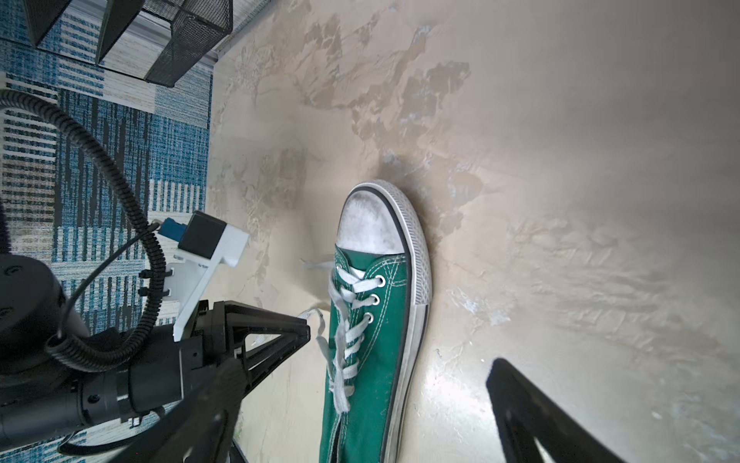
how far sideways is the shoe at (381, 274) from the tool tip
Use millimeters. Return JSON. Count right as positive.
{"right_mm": 14}

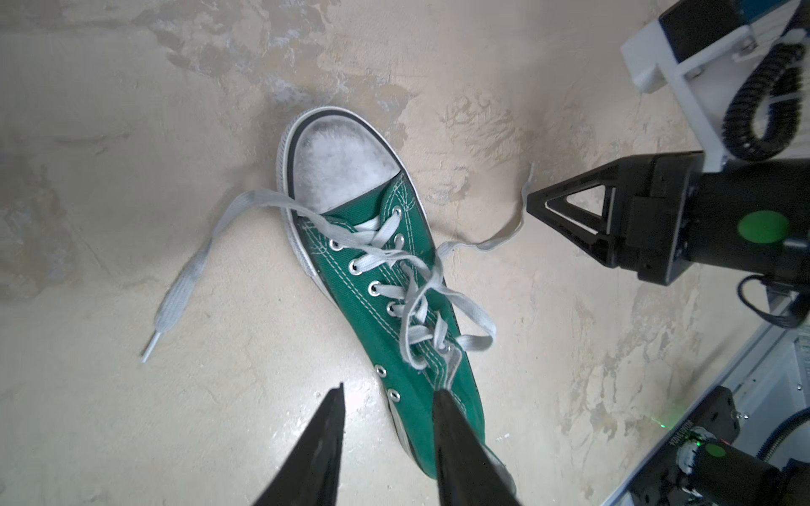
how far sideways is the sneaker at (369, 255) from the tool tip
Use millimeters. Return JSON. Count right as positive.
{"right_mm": -10}

